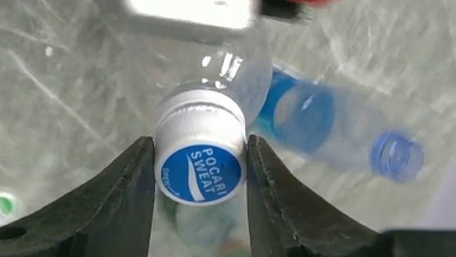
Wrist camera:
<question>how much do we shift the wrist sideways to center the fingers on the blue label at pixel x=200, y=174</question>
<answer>0.2 centimeters to the right</answer>
